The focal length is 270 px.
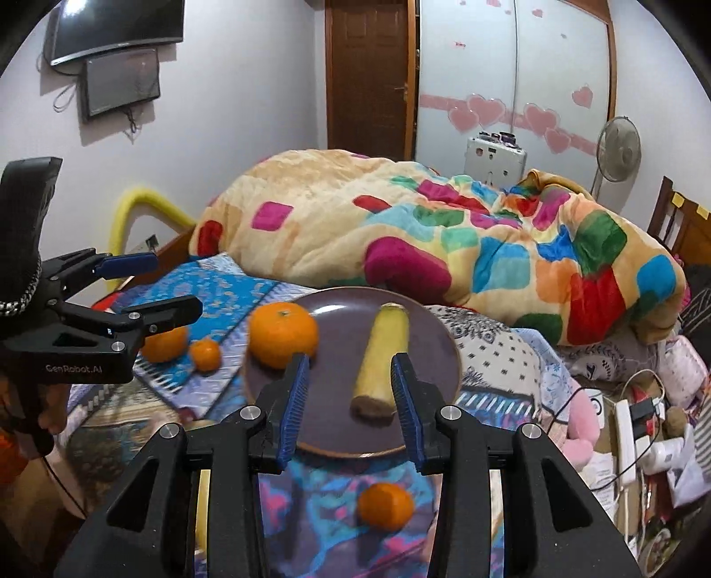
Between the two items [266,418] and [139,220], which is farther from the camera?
[139,220]

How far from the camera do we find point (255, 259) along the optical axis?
564mm

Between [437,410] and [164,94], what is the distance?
1601 millimetres

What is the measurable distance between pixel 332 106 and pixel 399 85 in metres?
0.70

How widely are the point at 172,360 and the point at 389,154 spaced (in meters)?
2.61

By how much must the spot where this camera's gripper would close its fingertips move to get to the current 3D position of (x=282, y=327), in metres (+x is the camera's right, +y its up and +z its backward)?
(-0.054, 0.011, -0.091)

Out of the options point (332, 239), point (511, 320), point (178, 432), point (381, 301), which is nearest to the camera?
point (178, 432)

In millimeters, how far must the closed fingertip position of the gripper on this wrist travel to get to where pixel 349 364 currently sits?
121

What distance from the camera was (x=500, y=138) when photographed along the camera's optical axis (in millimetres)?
1298

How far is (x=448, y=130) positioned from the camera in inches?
62.60

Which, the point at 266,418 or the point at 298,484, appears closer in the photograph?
the point at 266,418

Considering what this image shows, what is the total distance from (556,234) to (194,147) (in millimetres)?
1677

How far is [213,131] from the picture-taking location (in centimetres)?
128.0

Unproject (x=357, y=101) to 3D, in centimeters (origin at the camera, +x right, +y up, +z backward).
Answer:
(10.2, 183.6, -214.5)

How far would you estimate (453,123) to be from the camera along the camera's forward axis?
154.2 cm

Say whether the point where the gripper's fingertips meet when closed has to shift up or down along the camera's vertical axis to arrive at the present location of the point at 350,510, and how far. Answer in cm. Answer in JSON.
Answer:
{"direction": "down", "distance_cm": 11.2}

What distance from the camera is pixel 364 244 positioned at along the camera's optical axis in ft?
1.54

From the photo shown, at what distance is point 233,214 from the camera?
66.4cm

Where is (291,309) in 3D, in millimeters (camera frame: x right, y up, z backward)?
(-48, -12, -236)

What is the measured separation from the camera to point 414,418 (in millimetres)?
78

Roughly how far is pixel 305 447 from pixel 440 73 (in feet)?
6.92

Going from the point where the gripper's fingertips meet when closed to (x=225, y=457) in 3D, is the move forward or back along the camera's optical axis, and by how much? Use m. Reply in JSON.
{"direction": "back", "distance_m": 0.073}

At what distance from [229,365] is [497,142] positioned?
69.53 inches

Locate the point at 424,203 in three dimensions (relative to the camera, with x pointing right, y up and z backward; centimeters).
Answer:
(21.4, 25.5, -71.5)

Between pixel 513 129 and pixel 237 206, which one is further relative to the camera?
pixel 513 129

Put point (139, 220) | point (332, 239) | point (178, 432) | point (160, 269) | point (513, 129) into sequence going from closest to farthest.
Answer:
point (178, 432)
point (332, 239)
point (160, 269)
point (139, 220)
point (513, 129)

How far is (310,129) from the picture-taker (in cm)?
232.5
